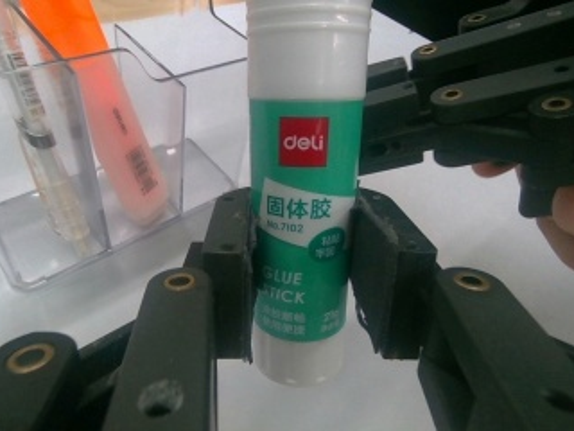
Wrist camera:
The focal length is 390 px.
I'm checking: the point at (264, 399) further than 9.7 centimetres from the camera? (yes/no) Yes
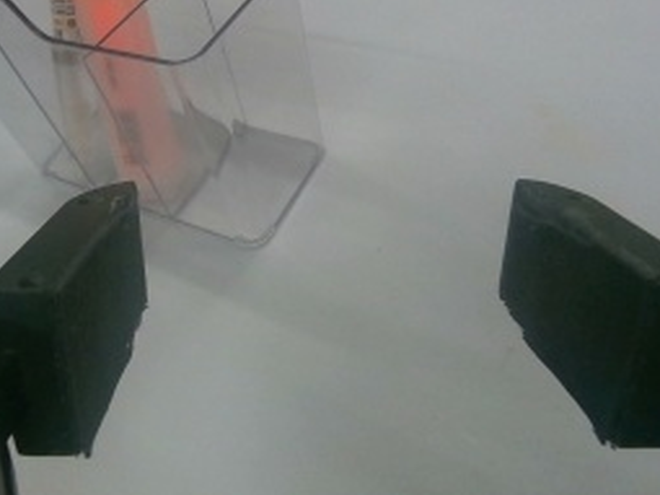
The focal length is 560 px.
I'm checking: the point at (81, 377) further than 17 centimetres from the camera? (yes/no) No
